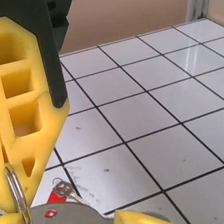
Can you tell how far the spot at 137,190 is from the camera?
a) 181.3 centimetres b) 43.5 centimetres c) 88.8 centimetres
b)
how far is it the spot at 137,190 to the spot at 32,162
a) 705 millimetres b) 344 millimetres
b)
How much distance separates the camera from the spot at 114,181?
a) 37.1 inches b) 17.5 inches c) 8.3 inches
b)
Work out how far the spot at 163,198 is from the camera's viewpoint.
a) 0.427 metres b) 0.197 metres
a)
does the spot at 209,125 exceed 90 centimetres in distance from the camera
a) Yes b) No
b)
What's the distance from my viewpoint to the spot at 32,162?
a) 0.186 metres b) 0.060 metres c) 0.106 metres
c)
